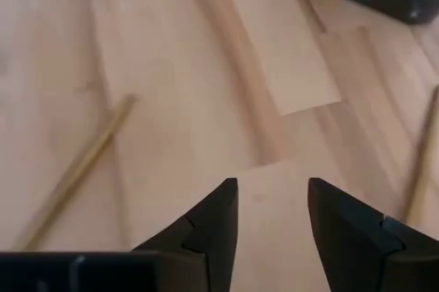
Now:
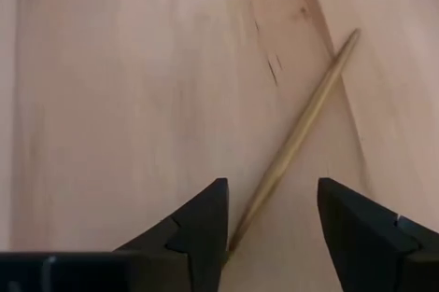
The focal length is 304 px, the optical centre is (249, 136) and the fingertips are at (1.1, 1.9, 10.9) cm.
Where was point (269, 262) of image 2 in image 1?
out of view
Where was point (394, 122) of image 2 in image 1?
[156, 167]
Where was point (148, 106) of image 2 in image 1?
out of view
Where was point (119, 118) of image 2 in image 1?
out of view
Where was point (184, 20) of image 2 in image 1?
out of view
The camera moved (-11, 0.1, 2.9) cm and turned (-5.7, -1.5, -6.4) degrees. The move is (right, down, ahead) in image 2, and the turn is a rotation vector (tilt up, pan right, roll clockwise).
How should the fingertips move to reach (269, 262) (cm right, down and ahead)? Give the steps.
Same point in image 1: out of view, so can't triangulate
Depth by eye ~ 11.3 cm
Right of the camera = (x - centre x) * depth / focal length = (269 - 249) * 11.3 / 304 = 0.7 cm
Down from the camera = (y - centre y) * depth / focal length = (262 - 136) * 11.3 / 304 = 4.7 cm
Offset = (right, down, depth) - fingertips = (0.7, 4.7, 11.3) - (1.1, 1.9, 10.9) = (-0.4, 2.8, 0.4) cm
If I closed now, would that point be between the fingertips? no
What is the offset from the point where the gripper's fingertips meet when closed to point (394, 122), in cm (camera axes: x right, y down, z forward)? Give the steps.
Same point in image 1: (156, 167)
Lens distortion: small
Without the rotation = (156, 167) rotated by (5.7, 1.5, 6.4) degrees = (164, 127)
Shift in x = 164 - 394 = -230 px
Pixels from centre = 164 - 249 = -85 px
Depth = (focal length * move right - pixels from centre * move ahead) / shift = (304 * (-11) - (-85) * 2.9) / (-230) = (-3344 - (-246.5)) / (-230) = -3097.5 / (-230) = 13.5 cm
Right of the camera = (x - centre x) * depth / focal length = (394 - 249) * 13.5 / 304 = 6.4 cm
Down from the camera = (y - centre y) * depth / focal length = (122 - 136) * 13.5 / 304 = -0.6 cm
Offset = (right, down, depth) - fingertips = (6.4, -0.6, 13.5) - (1.1, 1.9, 10.9) = (5.3, -2.5, 2.6) cm
If I closed now, would that point be between the fingertips? no
